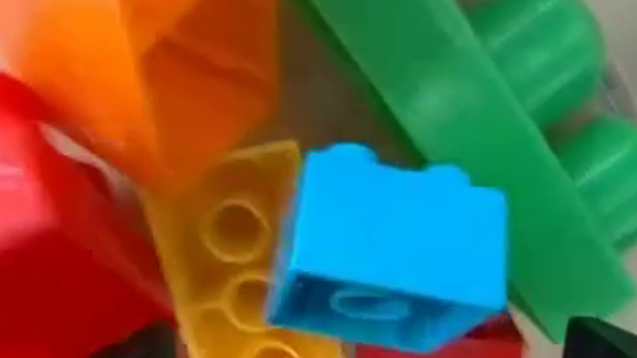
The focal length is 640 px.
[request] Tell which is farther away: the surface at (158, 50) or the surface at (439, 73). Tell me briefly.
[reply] I'd go with the surface at (439, 73).
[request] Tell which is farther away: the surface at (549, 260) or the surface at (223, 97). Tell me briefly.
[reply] I'd go with the surface at (549, 260).
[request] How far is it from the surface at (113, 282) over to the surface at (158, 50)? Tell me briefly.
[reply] It's about 4.1 centimetres.
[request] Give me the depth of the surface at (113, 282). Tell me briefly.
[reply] It's 10.4 centimetres away.
